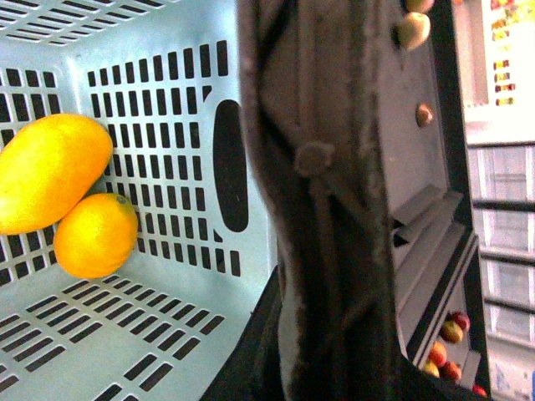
Input: Give the pixel coordinates of the mango.
Output: column 46, row 171
